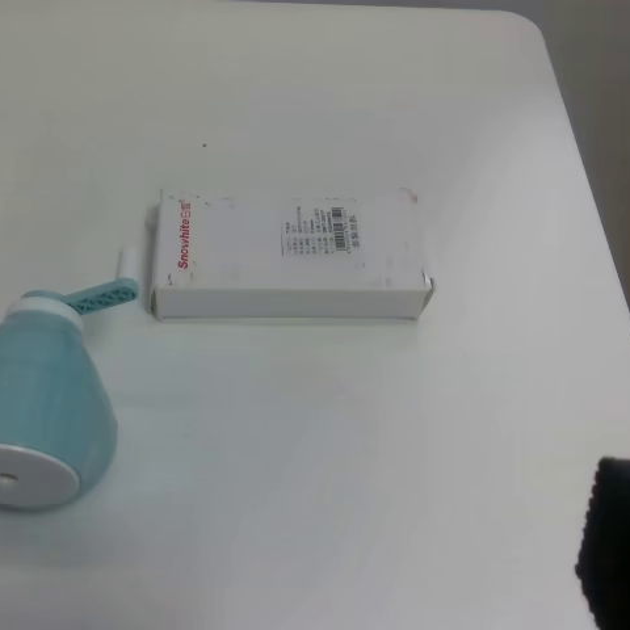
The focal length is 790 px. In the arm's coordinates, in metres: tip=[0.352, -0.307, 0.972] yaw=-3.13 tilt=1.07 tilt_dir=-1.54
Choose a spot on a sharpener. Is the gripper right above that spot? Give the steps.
Sharpener: pixel (28, 400)
Where the gripper would land: below the picture
Offset right in the picture ≈ -0.099 m
Offset up in the picture ≈ 0.124 m
Picture right, in the arm's axes = (cos(yaw), sin(yaw)) = (cos(-3.13), sin(-3.13)) = (-1.000, -0.012)
Picture up, in the arm's axes = (-sin(yaw), cos(yaw)) = (0.012, -1.000)
Move = offset right × picture right + offset up × picture up = -0.099 × (-1.000, -0.012) + 0.124 × (0.012, -1.000) = (0.100, -0.123) m
Target = tip + move = (0.352, -0.307) + (0.100, -0.123) = (0.452, -0.430) m
Length of the move = √(0.100² + (-0.123)²) = 0.159 m
Lined up (within 0.02 m)? 0.159 ≥ 0.02, so no
